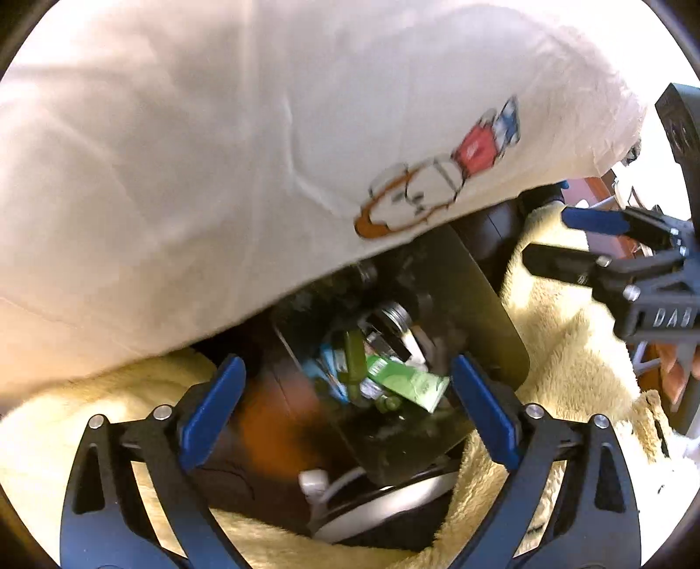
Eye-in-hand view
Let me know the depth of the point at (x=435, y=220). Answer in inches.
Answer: 7.9
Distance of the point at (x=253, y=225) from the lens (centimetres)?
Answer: 10.0
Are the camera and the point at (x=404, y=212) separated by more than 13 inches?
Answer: no
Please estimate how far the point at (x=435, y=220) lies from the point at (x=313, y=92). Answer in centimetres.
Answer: 16.0
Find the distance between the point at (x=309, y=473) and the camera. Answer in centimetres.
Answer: 36.0
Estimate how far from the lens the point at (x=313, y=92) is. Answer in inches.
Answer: 2.4
